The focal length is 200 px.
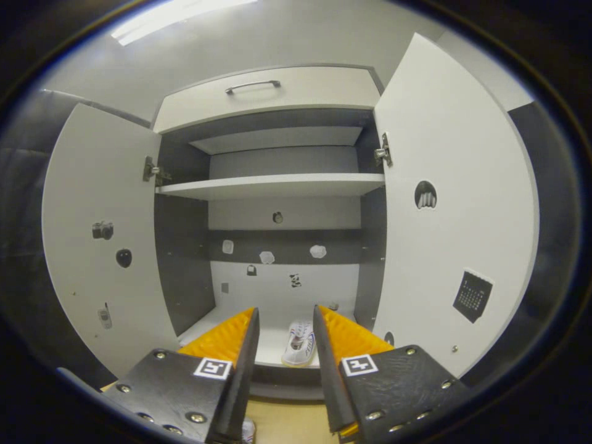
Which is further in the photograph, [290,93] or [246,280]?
[246,280]

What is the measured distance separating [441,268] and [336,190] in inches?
13.56

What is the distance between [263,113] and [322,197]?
34.1 centimetres

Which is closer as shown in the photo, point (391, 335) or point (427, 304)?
point (427, 304)

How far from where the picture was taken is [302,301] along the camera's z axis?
610mm

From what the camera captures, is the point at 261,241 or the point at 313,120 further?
the point at 261,241

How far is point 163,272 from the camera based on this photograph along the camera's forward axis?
38.5cm

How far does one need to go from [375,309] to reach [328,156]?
20.92 inches

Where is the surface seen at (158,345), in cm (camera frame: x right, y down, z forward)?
(-31.8, 33.0, 29.1)

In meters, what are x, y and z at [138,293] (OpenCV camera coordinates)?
(-0.321, 0.166, 0.285)

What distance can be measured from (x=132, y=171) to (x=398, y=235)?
0.50 meters

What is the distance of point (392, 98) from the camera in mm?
222

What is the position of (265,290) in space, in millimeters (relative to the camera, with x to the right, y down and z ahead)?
(-100, 261, 622)

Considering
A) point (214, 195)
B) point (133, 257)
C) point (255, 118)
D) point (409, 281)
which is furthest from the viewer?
point (214, 195)

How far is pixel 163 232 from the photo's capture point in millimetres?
403

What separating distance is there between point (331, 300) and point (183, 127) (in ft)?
2.31

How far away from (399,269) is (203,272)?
576mm

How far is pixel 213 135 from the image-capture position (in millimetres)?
442

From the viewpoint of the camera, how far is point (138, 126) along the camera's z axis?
0.27 m

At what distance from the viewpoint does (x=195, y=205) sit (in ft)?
1.82

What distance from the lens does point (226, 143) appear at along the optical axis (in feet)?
1.77

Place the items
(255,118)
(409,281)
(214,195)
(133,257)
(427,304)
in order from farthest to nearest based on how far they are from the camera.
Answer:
(214,195) > (255,118) > (133,257) > (409,281) > (427,304)

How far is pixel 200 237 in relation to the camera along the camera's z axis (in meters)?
0.58
